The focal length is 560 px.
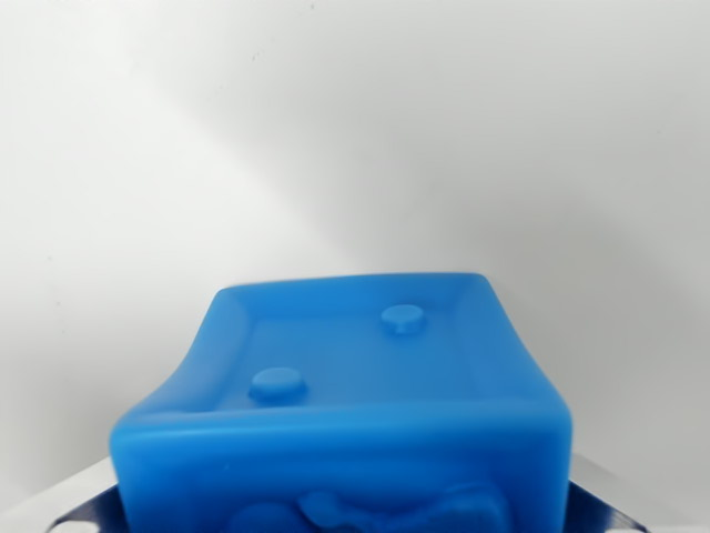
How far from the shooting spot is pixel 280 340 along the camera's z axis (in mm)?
93

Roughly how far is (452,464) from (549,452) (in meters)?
0.012

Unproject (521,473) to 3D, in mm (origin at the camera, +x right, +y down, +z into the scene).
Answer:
(20, 25, 70)

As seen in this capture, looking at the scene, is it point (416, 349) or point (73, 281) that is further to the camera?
point (73, 281)

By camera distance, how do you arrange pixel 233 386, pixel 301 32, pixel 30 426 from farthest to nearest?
pixel 30 426, pixel 301 32, pixel 233 386

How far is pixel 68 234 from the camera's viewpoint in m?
0.112

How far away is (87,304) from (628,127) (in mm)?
112

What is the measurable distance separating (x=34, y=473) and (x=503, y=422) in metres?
0.112

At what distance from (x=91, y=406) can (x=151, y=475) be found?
0.204 ft

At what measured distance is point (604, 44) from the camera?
102mm

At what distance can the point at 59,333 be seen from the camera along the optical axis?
0.118m

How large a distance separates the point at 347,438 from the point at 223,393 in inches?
0.81

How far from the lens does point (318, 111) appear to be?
0.105 m

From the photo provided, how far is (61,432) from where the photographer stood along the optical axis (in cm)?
12.4

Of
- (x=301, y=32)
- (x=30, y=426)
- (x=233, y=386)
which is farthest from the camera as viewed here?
(x=30, y=426)

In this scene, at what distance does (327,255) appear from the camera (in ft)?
0.371

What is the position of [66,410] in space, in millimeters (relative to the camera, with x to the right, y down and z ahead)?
(-65, 31, 123)

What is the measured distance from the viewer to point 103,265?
11.4 centimetres

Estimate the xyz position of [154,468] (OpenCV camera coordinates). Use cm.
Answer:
(-2.6, 2.4, 6.9)

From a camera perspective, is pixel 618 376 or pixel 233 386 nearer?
pixel 233 386

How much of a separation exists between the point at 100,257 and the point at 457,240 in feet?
0.235

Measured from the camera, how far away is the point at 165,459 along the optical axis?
0.069 metres

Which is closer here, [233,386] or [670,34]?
[233,386]
